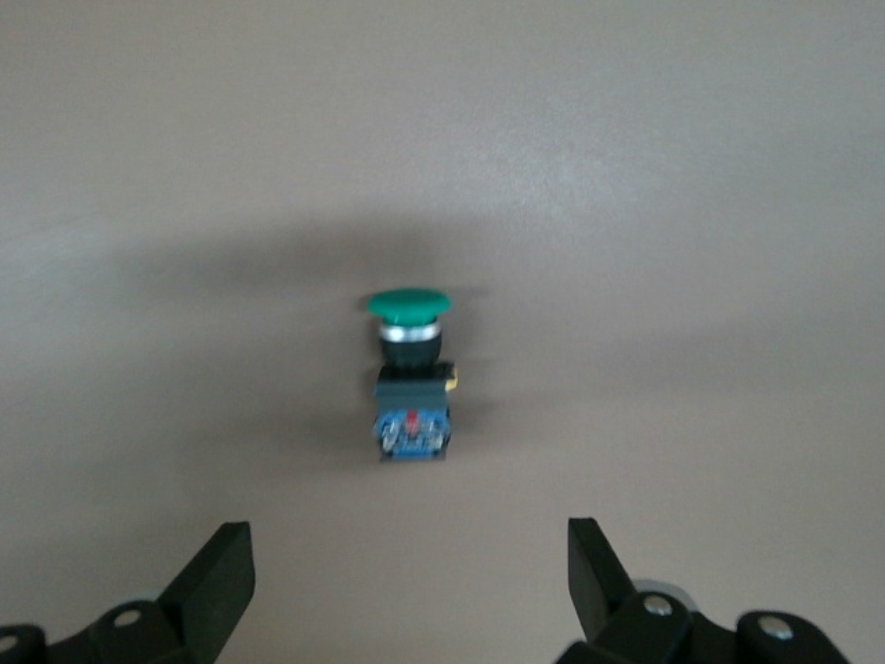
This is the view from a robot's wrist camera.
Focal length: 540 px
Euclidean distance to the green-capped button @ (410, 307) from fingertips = 10.9 cm
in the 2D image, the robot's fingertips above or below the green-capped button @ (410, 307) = below
